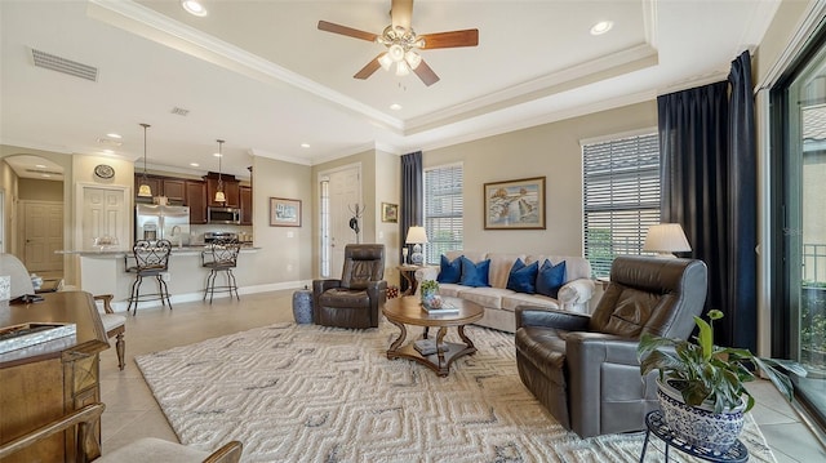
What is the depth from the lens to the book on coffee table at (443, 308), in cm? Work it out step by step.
Opposite edges: (423, 309), (459, 308)
Real span across the view ~ 31.4 cm
Apparent span = sqrt((459 - 423)**2 + (309 - 308)**2) = 36 px
Focal length ~ 330 px
Depth = focal length * real span / apparent span = 330 * 31.4 / 36 = 287.8 cm
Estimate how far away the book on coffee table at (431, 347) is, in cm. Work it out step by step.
Opposite edges: (413, 348), (447, 345)
Real span across the view ~ 30.9 cm
Apparent span = sqrt((447 - 413)**2 + (348 - 345)**2) = 34 px
Depth = focal length * real span / apparent span = 330 * 30.9 / 34 = 299.9 cm
